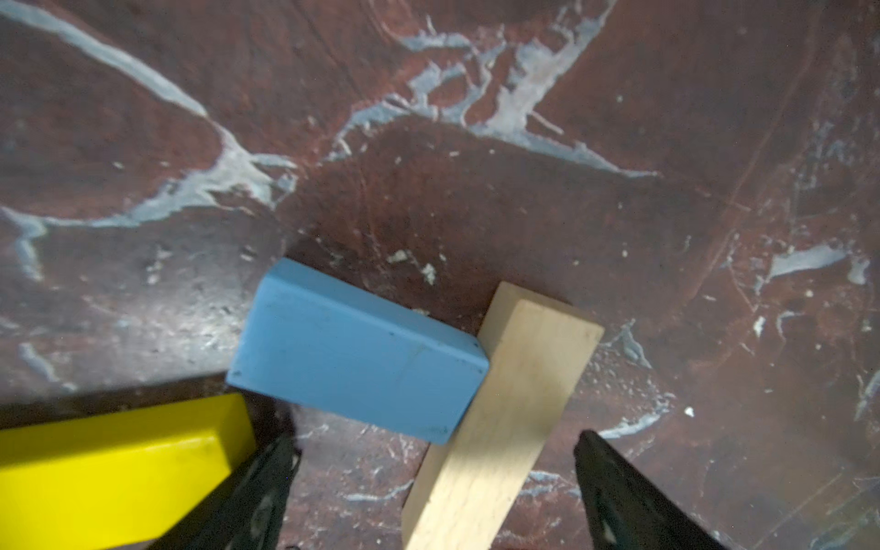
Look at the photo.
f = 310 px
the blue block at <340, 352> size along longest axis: 0.060 meters.
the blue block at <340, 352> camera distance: 0.077 meters.
